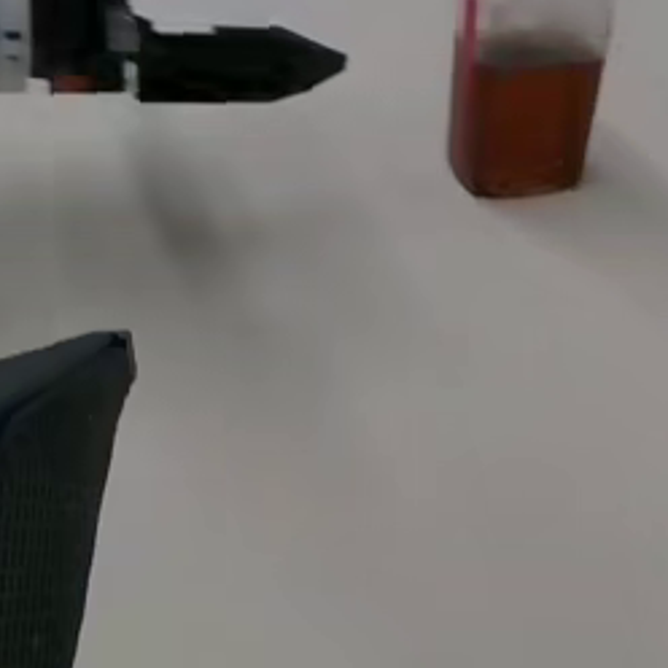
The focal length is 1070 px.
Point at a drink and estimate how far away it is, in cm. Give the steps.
Pixel: (526, 90)
Endpoints: (453, 114), (593, 114)
Span in the image = 593 - 453 = 140 px
Physical span ~ 5.6 cm
Depth = focal length * physical span / span in the image = 1070 * 5.6 / 140 = 42.8 cm
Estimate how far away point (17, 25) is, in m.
0.330
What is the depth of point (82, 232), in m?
0.401
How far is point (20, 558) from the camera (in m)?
0.073
